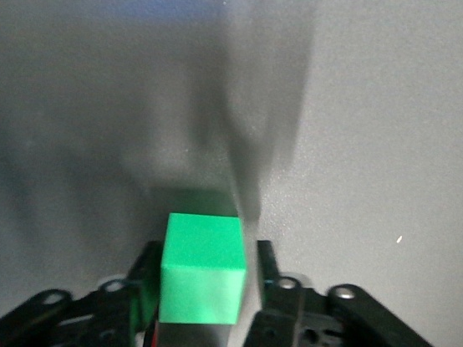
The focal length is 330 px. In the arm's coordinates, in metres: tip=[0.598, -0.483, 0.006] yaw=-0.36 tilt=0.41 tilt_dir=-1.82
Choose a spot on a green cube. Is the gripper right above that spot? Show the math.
Green cube: pixel (203, 262)
Spot straight below the gripper: (210, 272)
Offset right in the image ≈ -0.001 m
Offset up in the image ≈ 0.033 m
Image right, in the arm's axes = (cos(yaw), sin(yaw)) = (cos(-0.36), sin(-0.36)) = (0.936, -0.352)
Image up, in the arm's axes = (-sin(yaw), cos(yaw)) = (0.352, 0.936)
Move = offset right × image right + offset up × image up = -0.001 × (0.936, -0.352) + 0.033 × (0.352, 0.936) = (0.011, 0.031) m
Target = tip + move = (0.598, -0.483) + (0.011, 0.031) = (0.609, -0.452) m
Length of the move = √(0.011² + 0.031²) = 0.033 m
Lined up (within 0.02 m)? 0.033 ≥ 0.02, so no
